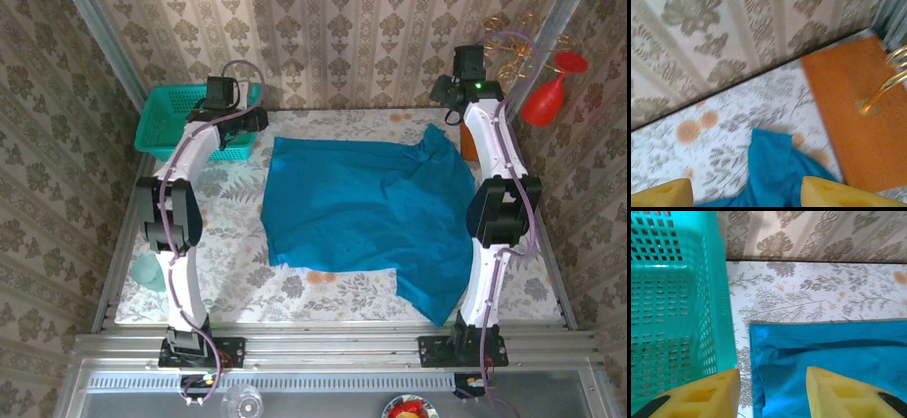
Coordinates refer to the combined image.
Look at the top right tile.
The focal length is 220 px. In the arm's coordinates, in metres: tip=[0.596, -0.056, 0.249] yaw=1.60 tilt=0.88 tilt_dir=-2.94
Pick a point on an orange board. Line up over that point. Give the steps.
Orange board: at (854, 111)
Going straight down, the gripper lands at: (779, 198)
Gap right in the picture ≈ 0.113 m
Gap up in the picture ≈ 0.109 m
Picture right, in the arm's axes = (cos(yaw), sin(yaw)) = (cos(1.60), sin(1.60)) = (-0.029, 1.000)
Picture up, in the arm's axes = (-sin(yaw), cos(yaw)) = (-1.000, -0.029)
Move = gap right * picture right + gap up * picture up = 0.113 * (-0.029, 1.000) + 0.109 * (-1.000, -0.029) = (-0.112, 0.110) m
New position = tip + move = (0.596, -0.056) + (-0.112, 0.110) = (0.484, 0.054) m
Distance to move = sqrt((-0.112)^2 + 0.110^2) = 0.157 m
Lined up already (within 0.02 m)? 0.157 >= 0.02, so no
